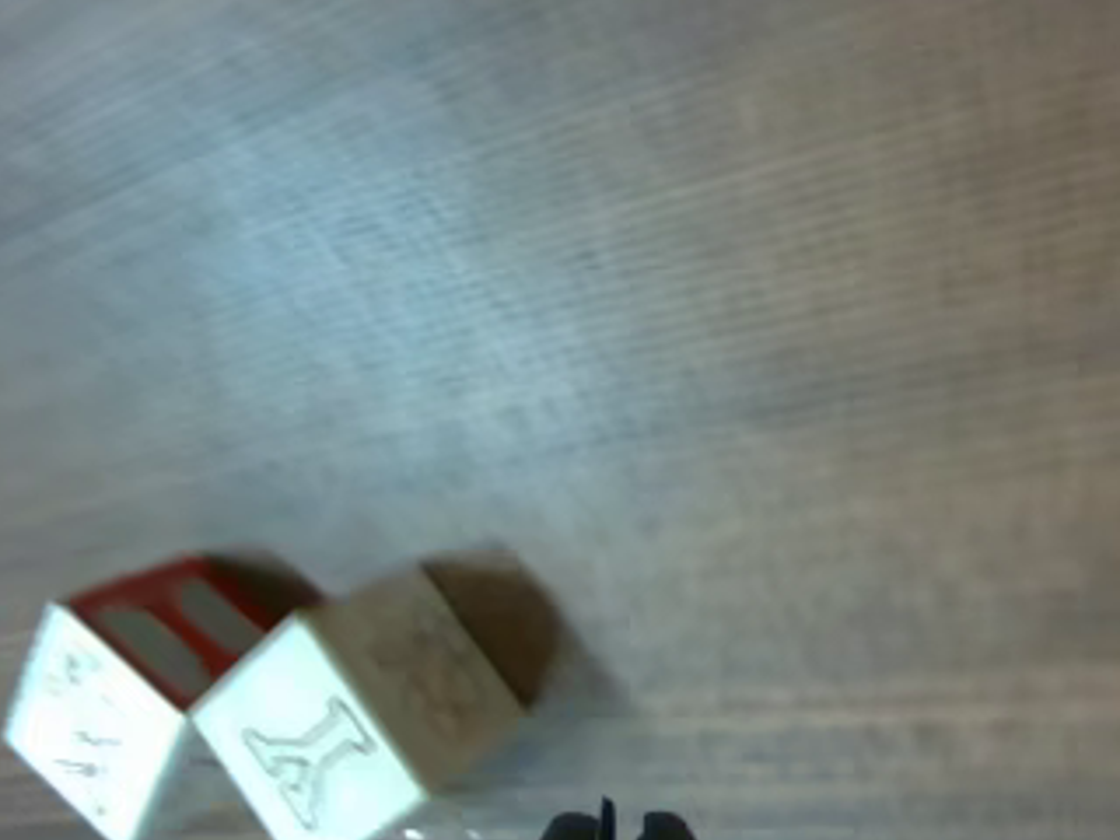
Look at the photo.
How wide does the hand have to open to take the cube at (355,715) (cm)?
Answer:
3.9 centimeters.
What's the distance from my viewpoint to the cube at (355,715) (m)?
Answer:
0.154 meters.
